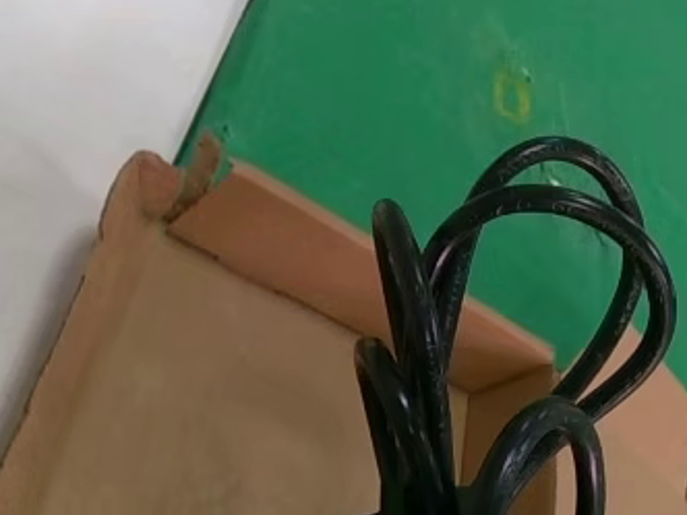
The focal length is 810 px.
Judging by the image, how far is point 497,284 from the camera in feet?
1.440

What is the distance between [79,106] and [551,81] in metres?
0.338

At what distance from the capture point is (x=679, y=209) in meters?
0.595

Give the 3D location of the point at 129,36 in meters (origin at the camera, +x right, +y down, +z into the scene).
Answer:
(-0.094, -0.098, 0.357)

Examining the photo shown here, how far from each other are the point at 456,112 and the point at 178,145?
7.27 inches

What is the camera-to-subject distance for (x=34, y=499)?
0.255m

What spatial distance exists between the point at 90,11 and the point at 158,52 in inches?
1.31

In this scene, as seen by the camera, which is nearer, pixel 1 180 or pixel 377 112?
pixel 1 180

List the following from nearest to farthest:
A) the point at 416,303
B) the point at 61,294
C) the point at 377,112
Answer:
1. the point at 416,303
2. the point at 61,294
3. the point at 377,112

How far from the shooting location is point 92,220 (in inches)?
12.42

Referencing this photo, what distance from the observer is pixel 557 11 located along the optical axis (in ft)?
1.941

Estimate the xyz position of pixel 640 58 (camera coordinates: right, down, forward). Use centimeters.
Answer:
(24.3, -16.3, 64.7)

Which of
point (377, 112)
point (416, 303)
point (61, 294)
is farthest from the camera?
point (377, 112)

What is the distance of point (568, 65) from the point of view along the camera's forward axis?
22.51 inches

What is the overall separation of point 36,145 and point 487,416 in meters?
0.229

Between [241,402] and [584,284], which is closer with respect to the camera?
[241,402]

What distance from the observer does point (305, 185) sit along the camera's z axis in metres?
0.379

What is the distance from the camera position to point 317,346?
34.8 cm

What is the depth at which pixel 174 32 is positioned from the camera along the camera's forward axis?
0.373m

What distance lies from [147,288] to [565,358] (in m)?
0.249

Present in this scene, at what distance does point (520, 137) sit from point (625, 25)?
0.740 feet

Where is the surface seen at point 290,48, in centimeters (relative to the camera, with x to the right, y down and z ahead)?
(-2.6, -10.5, 40.5)
